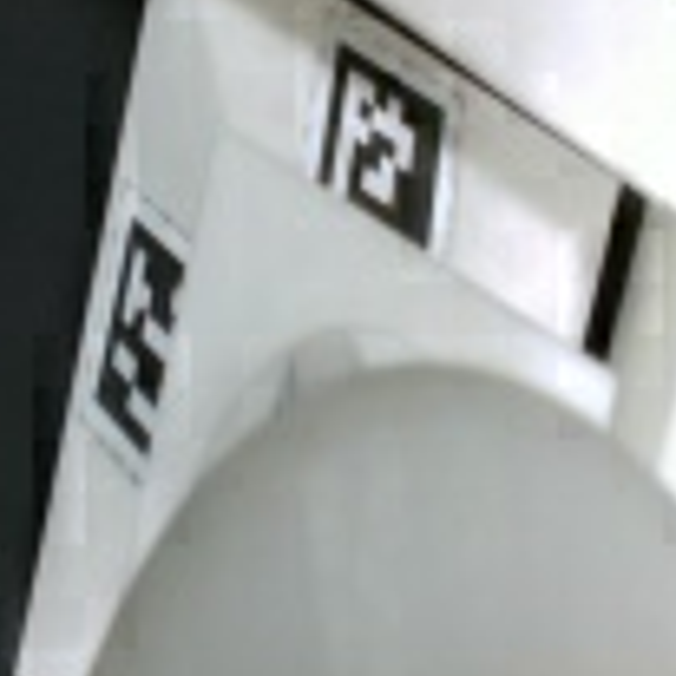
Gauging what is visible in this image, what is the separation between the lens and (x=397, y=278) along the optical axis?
5.21 inches

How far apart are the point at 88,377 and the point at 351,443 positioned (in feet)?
0.377

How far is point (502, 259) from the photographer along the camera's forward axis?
183 millimetres

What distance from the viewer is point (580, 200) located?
185 millimetres

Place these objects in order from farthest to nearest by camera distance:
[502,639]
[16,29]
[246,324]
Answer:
[16,29] → [246,324] → [502,639]

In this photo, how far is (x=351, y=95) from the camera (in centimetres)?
17.7

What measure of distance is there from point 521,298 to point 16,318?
0.302 feet

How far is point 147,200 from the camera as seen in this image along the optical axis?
176 millimetres

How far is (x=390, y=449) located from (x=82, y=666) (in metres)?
0.122

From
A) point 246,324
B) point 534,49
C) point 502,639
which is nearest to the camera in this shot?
point 502,639

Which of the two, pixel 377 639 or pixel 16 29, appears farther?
pixel 16 29

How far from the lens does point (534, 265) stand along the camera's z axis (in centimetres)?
18.5

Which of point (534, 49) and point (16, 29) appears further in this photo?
point (16, 29)

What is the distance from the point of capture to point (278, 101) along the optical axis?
6.82 inches

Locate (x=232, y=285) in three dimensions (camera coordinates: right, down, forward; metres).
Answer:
(-0.013, -0.004, 0.130)

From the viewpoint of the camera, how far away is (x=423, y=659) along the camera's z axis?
0.240ft

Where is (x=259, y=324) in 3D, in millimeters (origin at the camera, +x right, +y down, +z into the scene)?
(-10, -1, 131)

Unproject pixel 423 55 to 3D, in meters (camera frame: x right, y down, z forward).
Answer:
(0.015, -0.028, 0.180)

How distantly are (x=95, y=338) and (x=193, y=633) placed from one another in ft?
0.372

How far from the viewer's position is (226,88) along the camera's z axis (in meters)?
0.171

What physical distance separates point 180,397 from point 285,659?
6.0 cm

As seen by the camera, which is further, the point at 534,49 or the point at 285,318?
the point at 534,49
